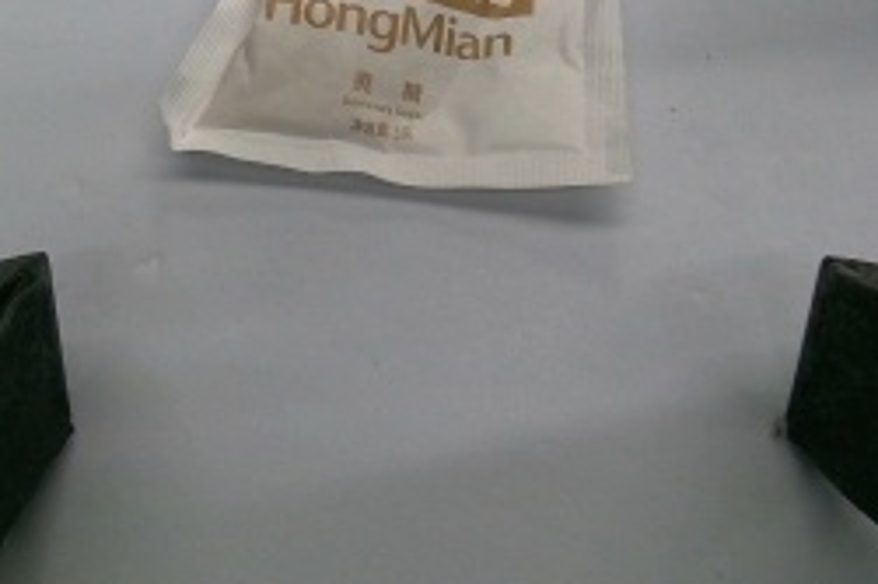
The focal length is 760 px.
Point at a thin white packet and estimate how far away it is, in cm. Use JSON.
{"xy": [404, 57], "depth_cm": 11.1}
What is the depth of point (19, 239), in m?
0.109
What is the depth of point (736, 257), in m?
0.105
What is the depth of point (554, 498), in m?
0.092
